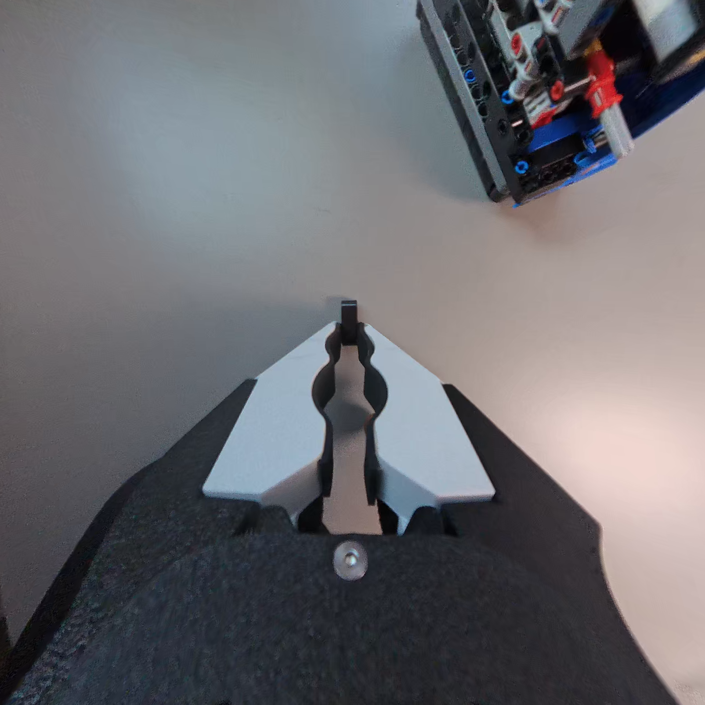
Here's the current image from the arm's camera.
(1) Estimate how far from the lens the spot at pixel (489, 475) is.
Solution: Approximately 6.7 cm
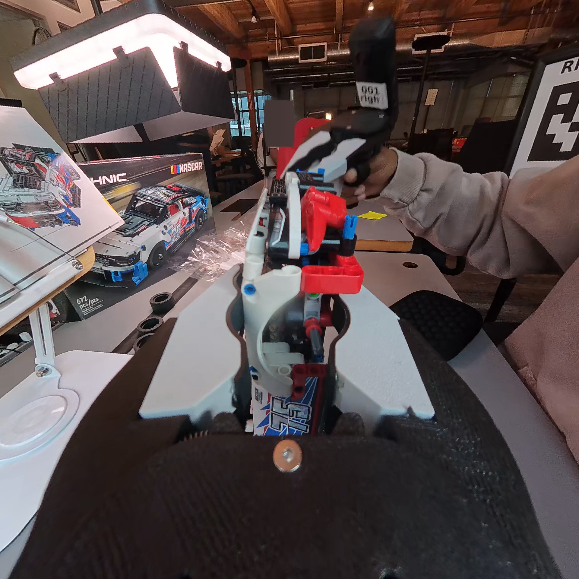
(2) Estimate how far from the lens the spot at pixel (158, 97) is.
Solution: Approximately 34.1 cm
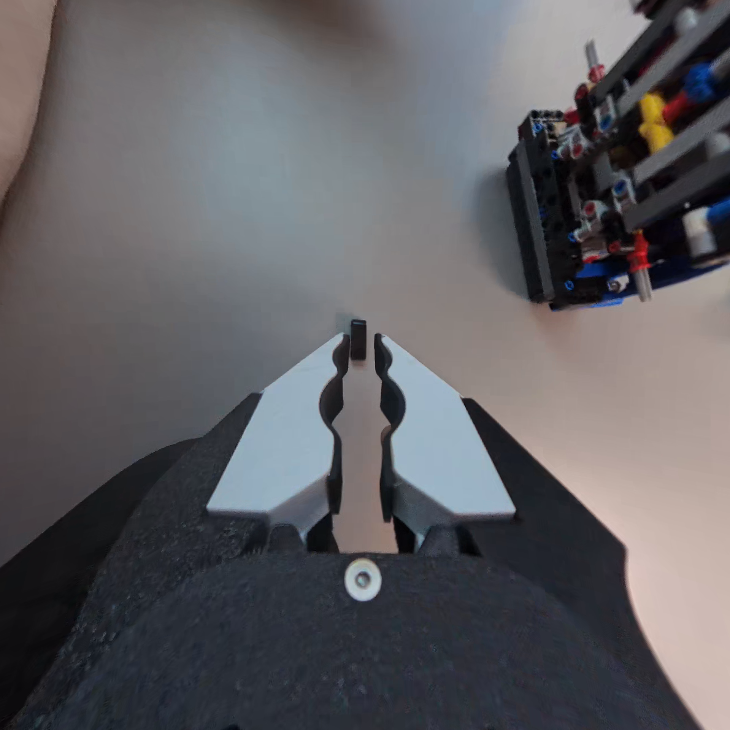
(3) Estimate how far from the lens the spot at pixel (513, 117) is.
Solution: Approximately 21.8 cm
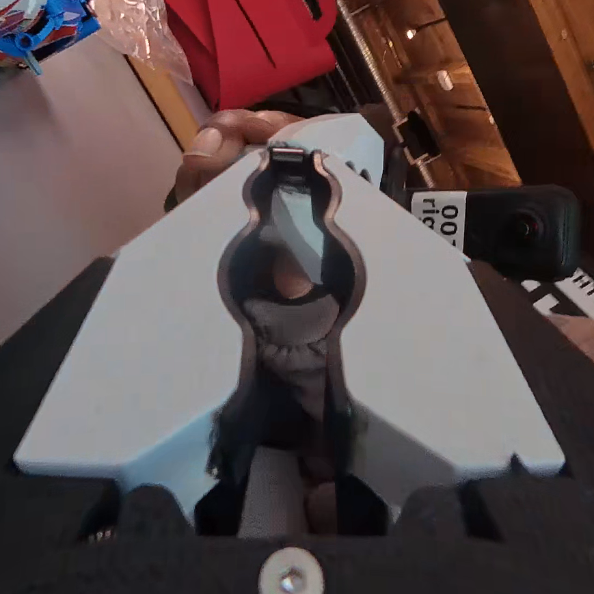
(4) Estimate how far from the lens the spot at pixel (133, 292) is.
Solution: Approximately 8.9 cm
